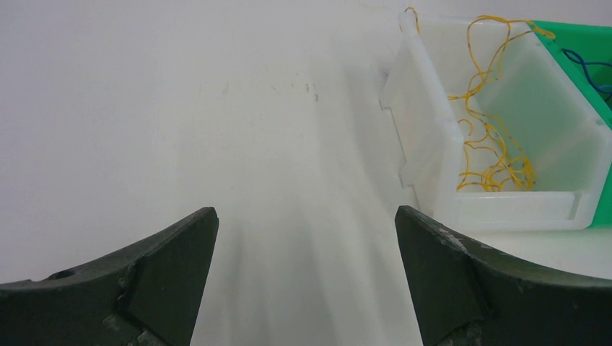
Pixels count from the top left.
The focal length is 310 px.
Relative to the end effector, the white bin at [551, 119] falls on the right.
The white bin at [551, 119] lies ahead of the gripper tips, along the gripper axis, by 10 cm.
